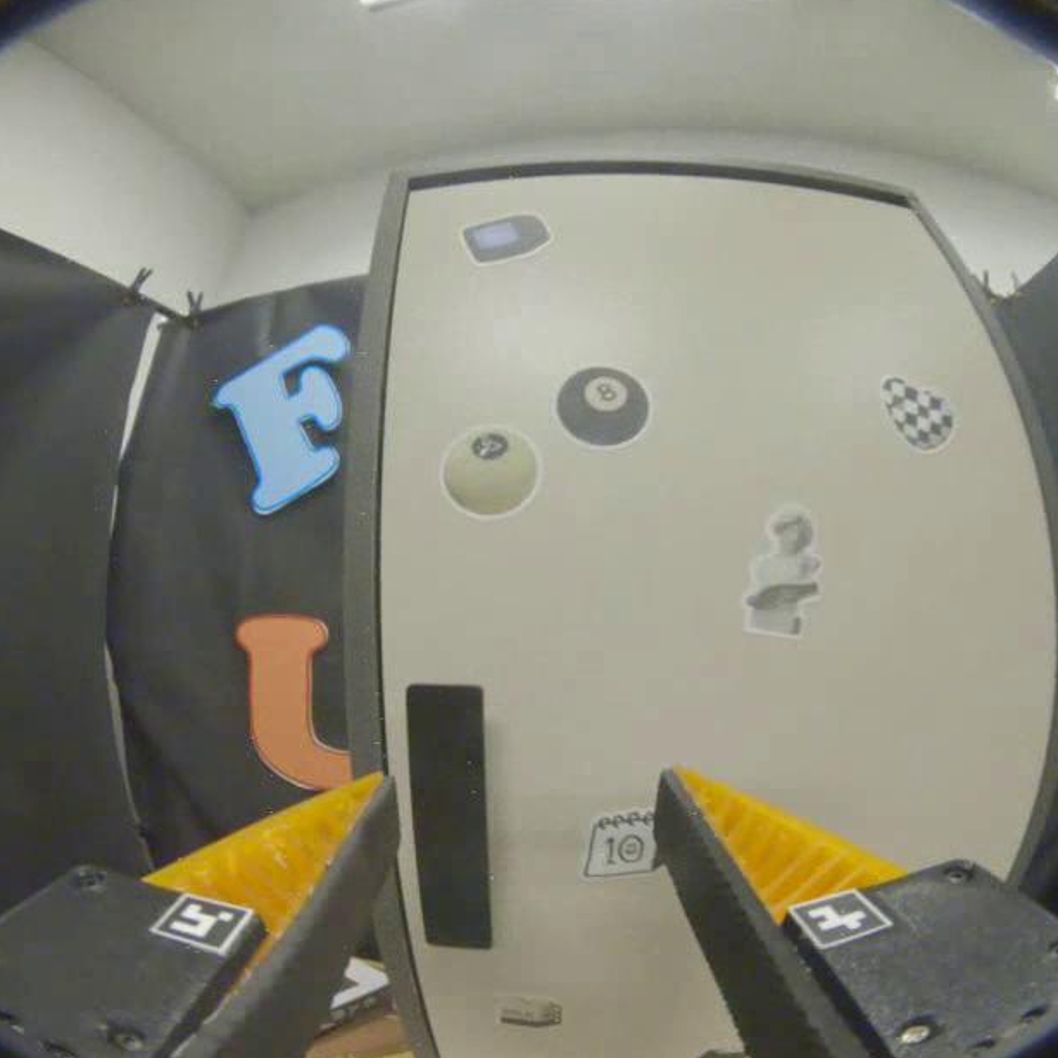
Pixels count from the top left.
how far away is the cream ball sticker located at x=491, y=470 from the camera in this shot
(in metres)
About 0.243 metres.
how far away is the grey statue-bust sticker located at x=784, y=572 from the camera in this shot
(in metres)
About 0.221 metres.
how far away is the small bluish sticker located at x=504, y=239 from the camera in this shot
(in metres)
About 0.264 metres.
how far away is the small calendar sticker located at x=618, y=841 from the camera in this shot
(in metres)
About 0.214 metres.
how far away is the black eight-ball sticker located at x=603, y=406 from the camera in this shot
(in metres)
About 0.241 metres.
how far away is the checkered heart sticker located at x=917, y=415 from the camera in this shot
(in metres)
About 0.218 metres.
